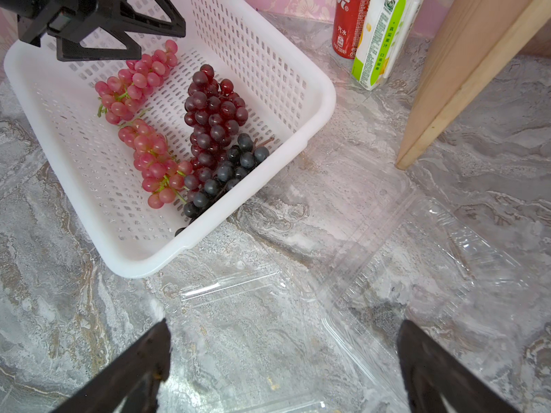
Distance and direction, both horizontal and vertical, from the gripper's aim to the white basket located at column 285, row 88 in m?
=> 0.00 metres to the right, 0.08 metres up
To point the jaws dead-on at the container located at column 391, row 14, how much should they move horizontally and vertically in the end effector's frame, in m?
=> 0.12 metres to the right, 0.14 metres up
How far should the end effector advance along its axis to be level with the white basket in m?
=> around 0.25 metres
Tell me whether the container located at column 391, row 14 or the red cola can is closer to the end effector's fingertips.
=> the container
